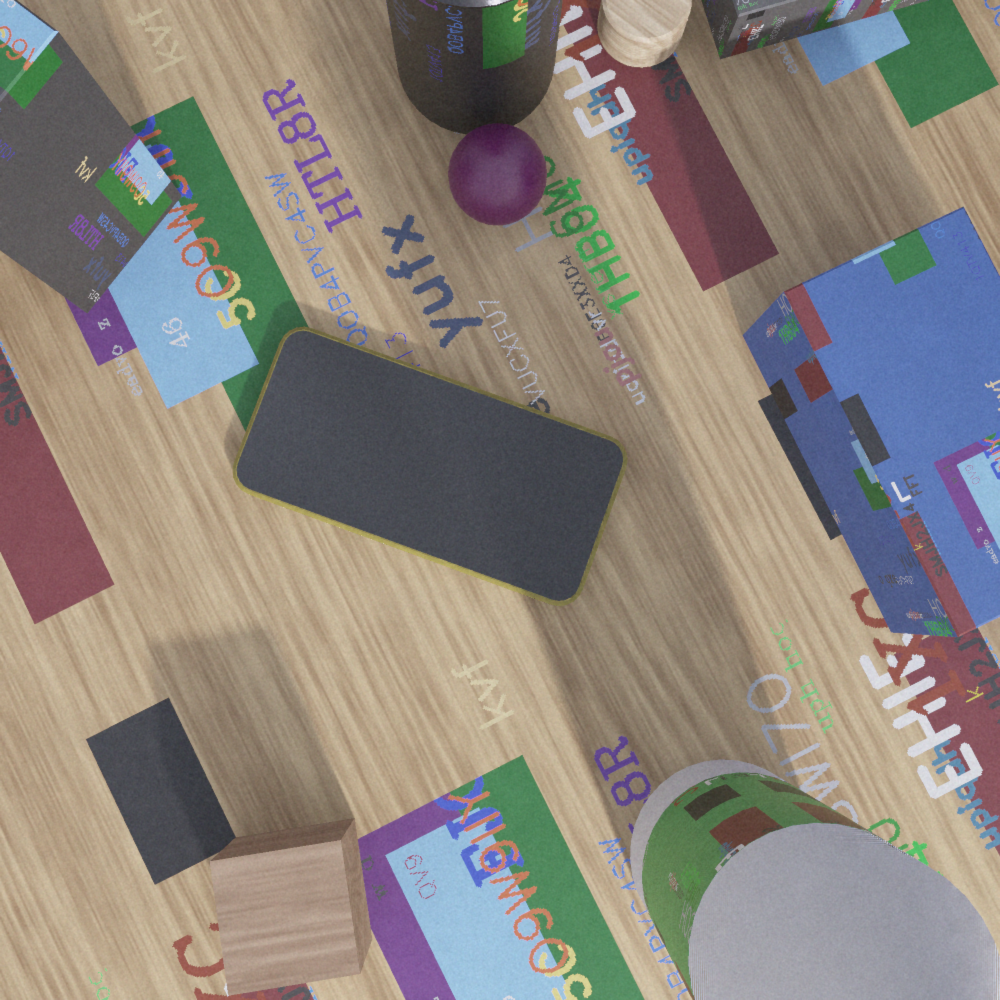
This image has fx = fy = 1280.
In camera coordinates, the cube at [291, 906] has a depth of 46 cm.
In this image, the depth of the box at [901, 417] is roughly 45 cm.
The ball at [497, 174] sits 49 cm from the camera.
The phone at [430, 466] sits 51 cm from the camera.
Along the camera's viewing axis, the spot at pixel [840, 485] is 49 cm out.
